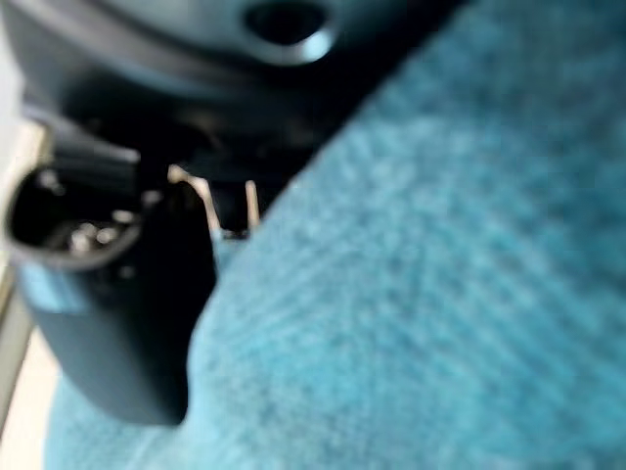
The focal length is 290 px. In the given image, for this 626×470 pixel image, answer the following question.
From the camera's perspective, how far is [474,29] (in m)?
0.04

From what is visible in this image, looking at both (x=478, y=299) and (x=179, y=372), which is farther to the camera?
(x=179, y=372)

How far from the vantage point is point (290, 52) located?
43 mm

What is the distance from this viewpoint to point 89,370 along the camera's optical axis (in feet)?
0.20

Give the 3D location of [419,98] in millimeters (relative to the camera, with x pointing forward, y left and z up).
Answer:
(45, -16, 22)

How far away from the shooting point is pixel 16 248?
0.171 feet

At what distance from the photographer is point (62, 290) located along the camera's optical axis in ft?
0.17

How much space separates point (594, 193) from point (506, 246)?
1.3cm

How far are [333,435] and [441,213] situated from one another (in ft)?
0.15

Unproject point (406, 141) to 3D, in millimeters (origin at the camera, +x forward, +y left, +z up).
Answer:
(46, -15, 16)

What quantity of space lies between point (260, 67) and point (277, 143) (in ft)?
0.05

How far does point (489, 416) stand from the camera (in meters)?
0.04

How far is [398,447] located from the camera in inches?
2.01

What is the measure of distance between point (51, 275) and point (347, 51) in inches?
2.36

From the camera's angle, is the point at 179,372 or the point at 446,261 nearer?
the point at 446,261

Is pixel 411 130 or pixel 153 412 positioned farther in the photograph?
pixel 153 412

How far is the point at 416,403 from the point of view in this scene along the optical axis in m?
0.05

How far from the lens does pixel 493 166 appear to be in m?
0.04

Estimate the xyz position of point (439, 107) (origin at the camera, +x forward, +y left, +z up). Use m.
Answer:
(0.045, -0.019, 0.021)

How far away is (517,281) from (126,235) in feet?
0.21

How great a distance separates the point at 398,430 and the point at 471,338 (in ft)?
0.07
